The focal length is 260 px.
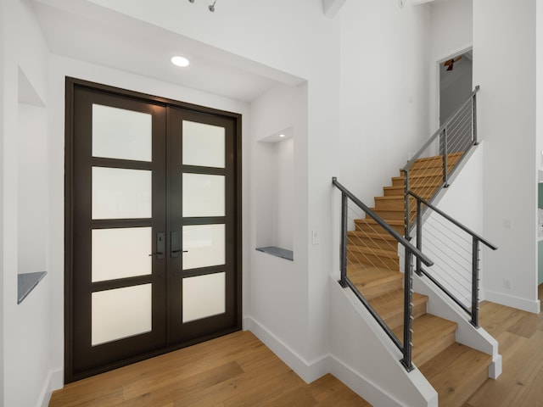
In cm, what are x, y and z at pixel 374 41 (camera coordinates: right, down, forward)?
(165, -259, 418)

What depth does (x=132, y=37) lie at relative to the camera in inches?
74.5

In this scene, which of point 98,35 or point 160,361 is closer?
point 98,35

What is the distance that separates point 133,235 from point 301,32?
233 centimetres

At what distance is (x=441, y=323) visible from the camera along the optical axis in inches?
97.0

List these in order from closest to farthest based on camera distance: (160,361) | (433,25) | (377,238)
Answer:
1. (160,361)
2. (377,238)
3. (433,25)

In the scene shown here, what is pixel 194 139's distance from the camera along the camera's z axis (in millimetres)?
2799

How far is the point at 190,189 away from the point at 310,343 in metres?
1.88

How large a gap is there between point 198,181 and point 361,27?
3492 millimetres

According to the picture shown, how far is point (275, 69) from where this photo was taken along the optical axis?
204 cm

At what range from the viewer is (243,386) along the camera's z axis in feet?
6.89

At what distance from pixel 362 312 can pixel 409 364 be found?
0.42 m

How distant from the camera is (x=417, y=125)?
16.2 ft

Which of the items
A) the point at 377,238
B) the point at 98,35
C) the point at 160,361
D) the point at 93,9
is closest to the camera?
the point at 93,9

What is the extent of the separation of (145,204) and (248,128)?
142 cm

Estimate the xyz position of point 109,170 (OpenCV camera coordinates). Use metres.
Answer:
(-1.46, -0.30, 2.36)

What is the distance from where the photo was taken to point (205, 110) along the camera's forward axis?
280cm

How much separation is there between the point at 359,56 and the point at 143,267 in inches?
161

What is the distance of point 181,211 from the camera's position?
270 centimetres

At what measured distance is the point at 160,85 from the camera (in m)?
2.54

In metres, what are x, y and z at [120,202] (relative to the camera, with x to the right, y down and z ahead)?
(-1.38, -0.01, 2.40)

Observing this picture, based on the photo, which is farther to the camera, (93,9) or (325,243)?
(325,243)

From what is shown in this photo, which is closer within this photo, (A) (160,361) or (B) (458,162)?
(A) (160,361)
